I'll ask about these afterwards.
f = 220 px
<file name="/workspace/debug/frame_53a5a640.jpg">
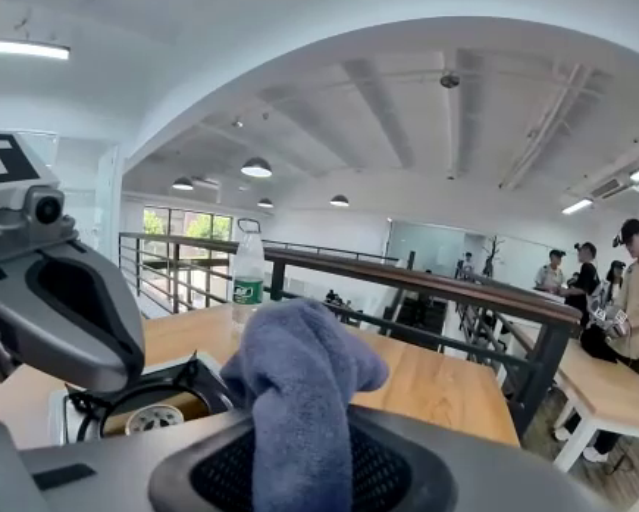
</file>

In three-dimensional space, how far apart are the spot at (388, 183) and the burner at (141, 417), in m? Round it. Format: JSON {"result_m": 6.6}
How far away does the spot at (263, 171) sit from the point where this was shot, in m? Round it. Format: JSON {"result_m": 3.4}
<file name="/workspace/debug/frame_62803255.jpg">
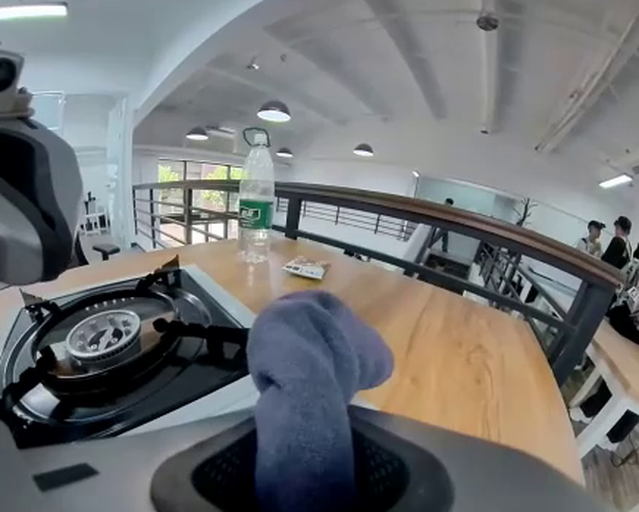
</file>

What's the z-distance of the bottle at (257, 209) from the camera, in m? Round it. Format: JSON {"result_m": 0.5}
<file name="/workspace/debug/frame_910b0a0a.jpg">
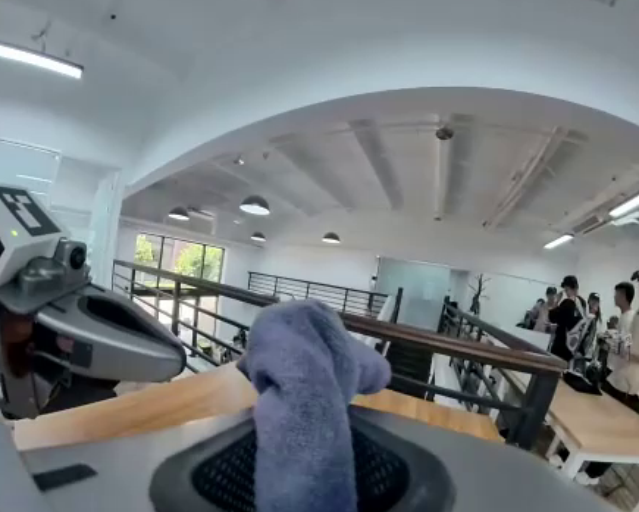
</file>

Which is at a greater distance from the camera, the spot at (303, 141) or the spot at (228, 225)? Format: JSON {"result": "spot at (228, 225)"}
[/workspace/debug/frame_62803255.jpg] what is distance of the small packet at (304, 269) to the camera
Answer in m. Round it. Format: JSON {"result_m": 0.5}
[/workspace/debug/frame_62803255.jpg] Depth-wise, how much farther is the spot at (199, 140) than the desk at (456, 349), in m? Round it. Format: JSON {"result_m": 4.9}
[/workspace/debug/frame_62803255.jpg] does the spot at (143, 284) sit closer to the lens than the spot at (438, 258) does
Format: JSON {"result": true}
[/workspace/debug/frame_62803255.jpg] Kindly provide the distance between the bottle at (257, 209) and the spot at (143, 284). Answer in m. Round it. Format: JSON {"result_m": 0.4}
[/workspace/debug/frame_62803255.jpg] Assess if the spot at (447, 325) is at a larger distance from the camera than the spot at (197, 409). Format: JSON {"result": true}
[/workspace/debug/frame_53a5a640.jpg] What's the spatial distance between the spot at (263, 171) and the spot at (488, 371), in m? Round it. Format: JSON {"result_m": 3.7}
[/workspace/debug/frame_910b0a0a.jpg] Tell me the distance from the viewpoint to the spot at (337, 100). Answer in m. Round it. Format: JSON {"result_m": 1.2}
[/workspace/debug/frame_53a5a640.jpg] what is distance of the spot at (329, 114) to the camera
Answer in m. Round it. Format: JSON {"result_m": 3.9}
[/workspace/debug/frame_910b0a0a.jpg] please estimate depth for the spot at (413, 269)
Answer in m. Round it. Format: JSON {"result_m": 6.3}
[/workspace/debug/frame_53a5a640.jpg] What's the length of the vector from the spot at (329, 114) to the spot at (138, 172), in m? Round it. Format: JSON {"result_m": 4.6}
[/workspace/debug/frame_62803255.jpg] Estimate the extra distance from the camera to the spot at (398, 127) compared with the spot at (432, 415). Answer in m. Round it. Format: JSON {"result_m": 5.2}
